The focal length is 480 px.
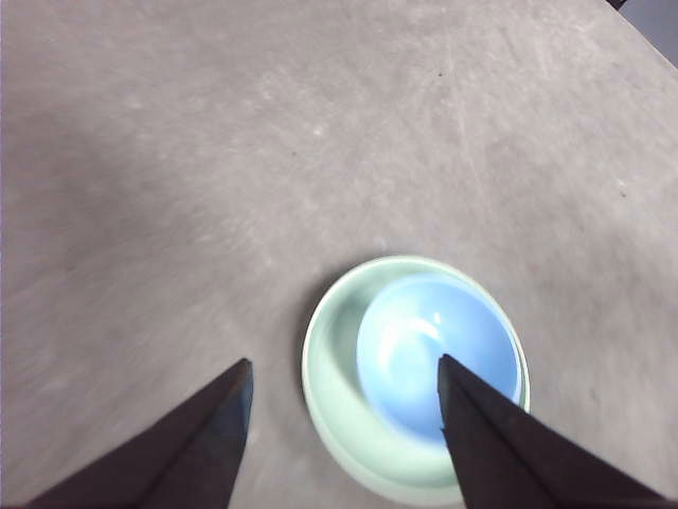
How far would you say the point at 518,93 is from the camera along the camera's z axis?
60.4cm

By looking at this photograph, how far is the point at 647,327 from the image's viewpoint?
510 millimetres

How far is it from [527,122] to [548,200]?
109 millimetres

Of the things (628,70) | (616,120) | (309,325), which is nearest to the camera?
(309,325)

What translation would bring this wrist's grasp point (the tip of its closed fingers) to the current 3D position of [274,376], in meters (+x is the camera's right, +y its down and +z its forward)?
(-0.060, 0.070, 0.269)

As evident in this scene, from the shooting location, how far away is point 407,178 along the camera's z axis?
0.51 metres

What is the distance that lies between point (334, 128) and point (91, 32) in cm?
25.6

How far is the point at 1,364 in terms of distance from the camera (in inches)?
13.63

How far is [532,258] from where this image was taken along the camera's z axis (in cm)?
50.7

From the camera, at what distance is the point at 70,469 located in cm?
33.2

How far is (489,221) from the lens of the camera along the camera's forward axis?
0.51 meters

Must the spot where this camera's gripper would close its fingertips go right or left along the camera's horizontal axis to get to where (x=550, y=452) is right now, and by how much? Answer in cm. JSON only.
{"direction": "right", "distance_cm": 3.2}

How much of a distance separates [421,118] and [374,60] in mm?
90

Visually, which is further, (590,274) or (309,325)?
(590,274)

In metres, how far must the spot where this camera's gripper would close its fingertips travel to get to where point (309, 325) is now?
0.30

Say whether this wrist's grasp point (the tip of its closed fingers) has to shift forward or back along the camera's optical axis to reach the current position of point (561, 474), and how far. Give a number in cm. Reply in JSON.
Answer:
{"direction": "back", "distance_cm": 5.2}

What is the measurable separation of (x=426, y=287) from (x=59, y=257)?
0.977 ft

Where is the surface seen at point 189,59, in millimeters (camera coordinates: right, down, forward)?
(-161, -200, 495)

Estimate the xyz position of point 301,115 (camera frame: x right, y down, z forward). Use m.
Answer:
(-0.048, -0.147, 0.504)

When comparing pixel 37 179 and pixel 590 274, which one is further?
pixel 590 274

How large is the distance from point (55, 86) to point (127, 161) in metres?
0.10

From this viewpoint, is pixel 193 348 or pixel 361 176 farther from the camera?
pixel 361 176

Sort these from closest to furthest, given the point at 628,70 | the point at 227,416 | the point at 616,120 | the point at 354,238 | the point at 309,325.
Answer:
the point at 227,416, the point at 309,325, the point at 354,238, the point at 616,120, the point at 628,70

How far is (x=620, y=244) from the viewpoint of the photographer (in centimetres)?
54.7

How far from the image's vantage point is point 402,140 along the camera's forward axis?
0.53 metres

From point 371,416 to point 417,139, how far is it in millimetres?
299

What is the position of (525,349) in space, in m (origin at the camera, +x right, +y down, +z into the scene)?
(0.171, 0.090, 0.462)
